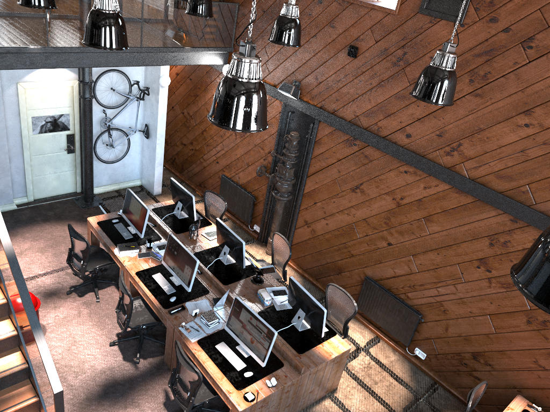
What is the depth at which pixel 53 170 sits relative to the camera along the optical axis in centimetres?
893

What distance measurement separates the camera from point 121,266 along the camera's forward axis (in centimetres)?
671

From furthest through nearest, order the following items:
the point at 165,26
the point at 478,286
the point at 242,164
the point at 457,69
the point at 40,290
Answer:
1. the point at 242,164
2. the point at 165,26
3. the point at 40,290
4. the point at 478,286
5. the point at 457,69

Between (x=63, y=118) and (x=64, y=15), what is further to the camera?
(x=63, y=118)

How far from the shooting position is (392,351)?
708cm

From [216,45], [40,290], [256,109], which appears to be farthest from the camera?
[216,45]

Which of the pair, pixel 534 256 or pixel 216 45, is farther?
pixel 216 45

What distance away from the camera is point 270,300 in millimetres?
6380

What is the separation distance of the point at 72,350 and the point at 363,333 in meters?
4.15

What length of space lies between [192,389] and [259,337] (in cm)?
90

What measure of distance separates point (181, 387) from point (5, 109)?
5633mm

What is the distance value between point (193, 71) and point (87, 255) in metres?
4.59

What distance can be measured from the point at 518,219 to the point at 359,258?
8.20 ft

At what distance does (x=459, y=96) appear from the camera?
5641mm

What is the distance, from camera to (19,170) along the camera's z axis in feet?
27.9

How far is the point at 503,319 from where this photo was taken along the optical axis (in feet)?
19.1

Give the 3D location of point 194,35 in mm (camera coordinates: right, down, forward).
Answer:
(-1324, -2811, 7852)

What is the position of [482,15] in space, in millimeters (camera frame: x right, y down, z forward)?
(2289, -2106, 5253)

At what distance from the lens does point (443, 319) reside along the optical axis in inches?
255

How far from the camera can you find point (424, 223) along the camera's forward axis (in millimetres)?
6362

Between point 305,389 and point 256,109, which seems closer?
point 256,109

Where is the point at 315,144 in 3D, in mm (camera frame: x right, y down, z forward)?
(639, -969, 7509)

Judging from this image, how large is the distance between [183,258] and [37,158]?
13.7ft
